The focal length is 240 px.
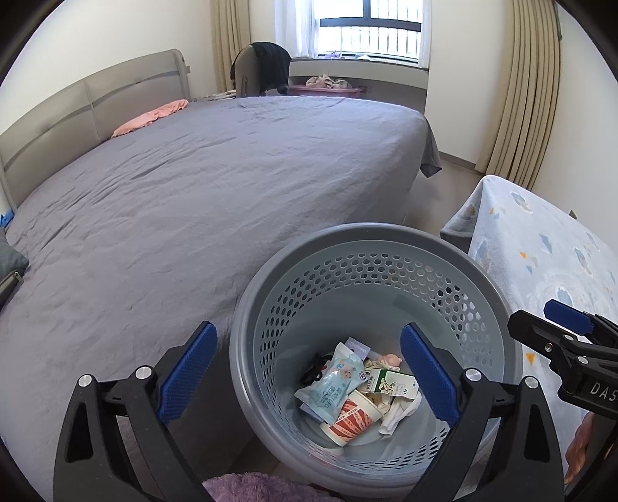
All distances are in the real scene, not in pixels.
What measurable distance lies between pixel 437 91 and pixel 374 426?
2.065 m

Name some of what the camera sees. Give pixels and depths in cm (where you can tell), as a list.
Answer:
- purple fluffy rug (251,489)
- grey sheet (201,193): 30.2 cm
- light blue wipes packet (332,382): 29.9 cm
- grey perforated waste basket (371,236): 26.4 cm

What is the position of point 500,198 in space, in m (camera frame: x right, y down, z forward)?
(0.395, -0.125, 0.362)

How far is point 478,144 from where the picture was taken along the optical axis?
1.385m

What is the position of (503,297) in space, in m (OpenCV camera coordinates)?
(0.198, 0.040, 0.180)

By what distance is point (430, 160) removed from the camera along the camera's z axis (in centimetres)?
97.8

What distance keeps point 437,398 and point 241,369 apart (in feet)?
0.414

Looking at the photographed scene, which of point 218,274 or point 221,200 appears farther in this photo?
point 221,200

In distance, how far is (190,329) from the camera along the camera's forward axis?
0.572 ft

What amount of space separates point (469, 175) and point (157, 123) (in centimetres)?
225.9

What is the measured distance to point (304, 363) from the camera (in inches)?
13.25

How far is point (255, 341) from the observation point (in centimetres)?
18.4

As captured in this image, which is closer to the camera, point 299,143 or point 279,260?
point 279,260

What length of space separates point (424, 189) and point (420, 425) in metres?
1.316

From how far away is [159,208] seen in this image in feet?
0.930

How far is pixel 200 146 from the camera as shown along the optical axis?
47.5 centimetres

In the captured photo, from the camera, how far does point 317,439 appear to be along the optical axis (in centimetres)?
27.5

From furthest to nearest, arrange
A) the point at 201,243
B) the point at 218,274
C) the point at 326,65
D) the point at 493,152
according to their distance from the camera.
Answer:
1. the point at 326,65
2. the point at 493,152
3. the point at 201,243
4. the point at 218,274
